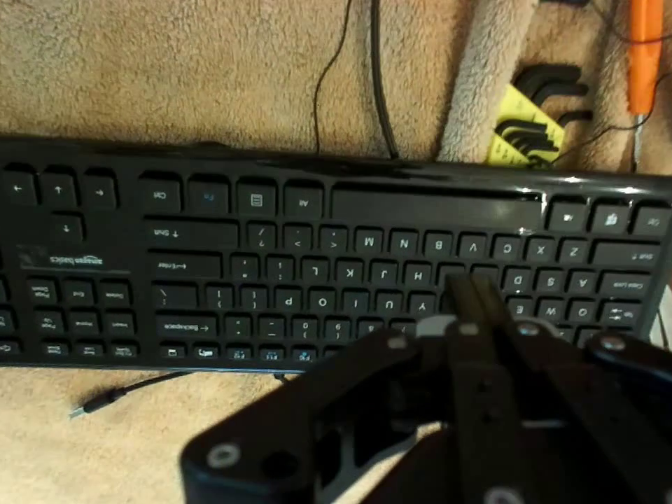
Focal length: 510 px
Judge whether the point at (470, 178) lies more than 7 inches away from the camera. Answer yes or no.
Yes.
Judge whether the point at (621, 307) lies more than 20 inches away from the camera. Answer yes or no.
No.
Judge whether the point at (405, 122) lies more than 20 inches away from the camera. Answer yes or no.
No.
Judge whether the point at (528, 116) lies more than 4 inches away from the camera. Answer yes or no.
Yes.
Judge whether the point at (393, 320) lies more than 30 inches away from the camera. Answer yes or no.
No.
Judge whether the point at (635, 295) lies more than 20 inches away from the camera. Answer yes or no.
No.
